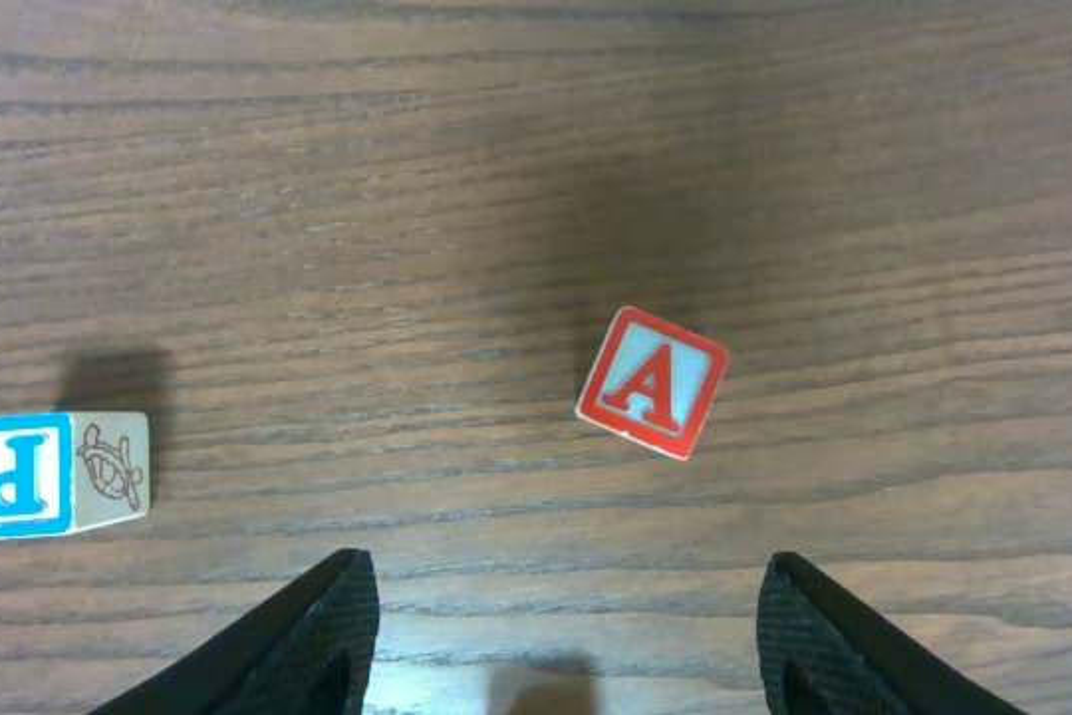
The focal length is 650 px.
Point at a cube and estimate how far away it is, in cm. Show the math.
Location: (48, 469)
Edge pixels: (45, 413), (53, 534)
Apparent span = sqrt((53 - 45)**2 + (534 - 413)**2) = 121 px
Physical span ~ 2.9 cm
Depth = focal length * physical span / apparent span = 650 * 2.9 / 121 = 15.6 cm
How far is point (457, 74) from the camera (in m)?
0.195
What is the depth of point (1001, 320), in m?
0.191
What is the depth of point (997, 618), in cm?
18.4
